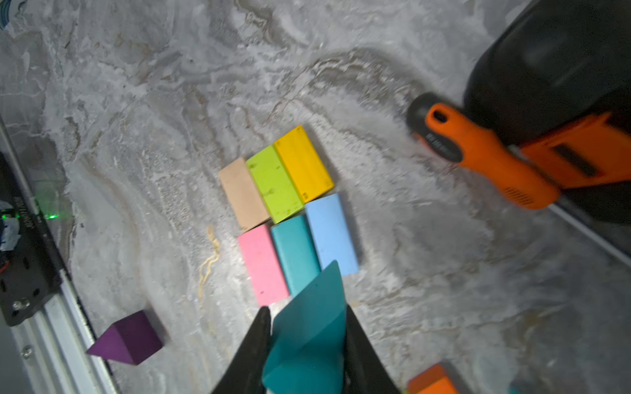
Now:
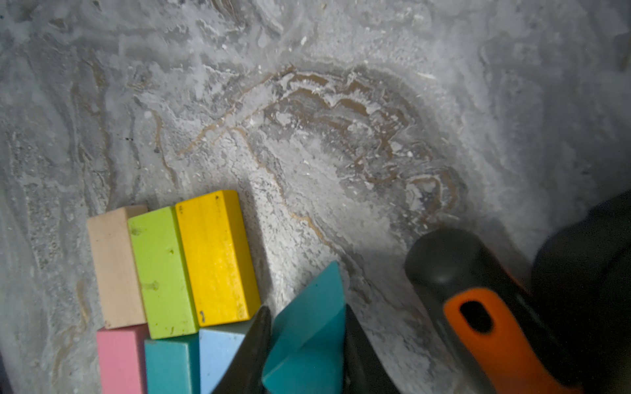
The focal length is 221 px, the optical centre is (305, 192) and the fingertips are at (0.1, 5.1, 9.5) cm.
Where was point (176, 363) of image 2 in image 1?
[296, 230]
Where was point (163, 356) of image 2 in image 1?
[285, 230]
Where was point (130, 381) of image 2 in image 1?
[267, 256]
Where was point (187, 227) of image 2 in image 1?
[284, 150]
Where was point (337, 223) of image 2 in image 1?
[365, 126]
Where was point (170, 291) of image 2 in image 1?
[282, 190]
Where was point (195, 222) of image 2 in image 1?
[288, 146]
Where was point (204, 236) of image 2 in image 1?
[295, 151]
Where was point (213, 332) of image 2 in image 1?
[314, 201]
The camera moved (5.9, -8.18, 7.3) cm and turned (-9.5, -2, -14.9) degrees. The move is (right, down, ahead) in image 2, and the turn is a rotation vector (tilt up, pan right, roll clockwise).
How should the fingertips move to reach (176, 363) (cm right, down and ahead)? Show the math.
Same point in image 1: (296, 230)
Lens distortion: small
With the camera's turn undone = (296, 230) rotated by (9.5, 2, 14.9) degrees = (299, 191)
Parallax in y = 191 - 363 = -172 px
Pixels from centre = 191 - 192 = -1 px
Depth = (focal length · move down - pixels from centre · move ahead) / parallax = (221 · (-8.18) - (-1) · 7.3) / (-172) = (-1807.78 - (-7.3)) / (-172) = -1800.48 / (-172) = 10.5 cm
Right of the camera ≈ -6.1 cm
Down from the camera ≈ 7.6 cm
Offset = (right, down, depth) - fingertips = (-6.1, 7.6, 10.5) - (0.1, 5.1, 9.5) = (-6.2, 2.5, 1.0) cm
Between the fingers? no
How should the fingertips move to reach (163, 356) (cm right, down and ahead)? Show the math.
Same point in image 1: (285, 230)
Lens distortion: small
With the camera's turn undone = (285, 230) rotated by (9.5, 2, 14.9) degrees = (289, 188)
Parallax in y = 188 - 356 = -168 px
Pixels from centre = 188 - 192 = -4 px
Depth = (focal length · move down - pixels from centre · move ahead) / parallax = (221 · (-8.18) - (-4) · 7.3) / (-168) = (-1807.78 - (-29.2)) / (-168) = -1778.58 / (-168) = 10.6 cm
Right of the camera ≈ -6.8 cm
Down from the camera ≈ 7.4 cm
Offset = (right, down, depth) - fingertips = (-6.8, 7.4, 10.6) - (0.1, 5.1, 9.5) = (-6.9, 2.3, 1.1) cm
Between the fingers? no
